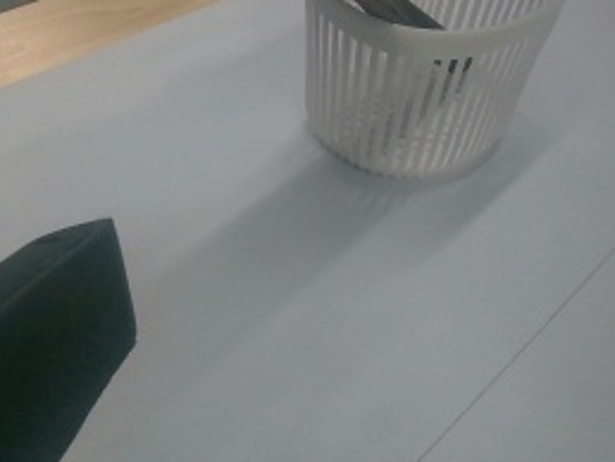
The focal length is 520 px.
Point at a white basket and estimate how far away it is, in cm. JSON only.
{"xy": [413, 89], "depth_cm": 22.5}
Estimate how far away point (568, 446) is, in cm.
21.8
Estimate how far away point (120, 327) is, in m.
0.082
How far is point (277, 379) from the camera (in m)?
0.219
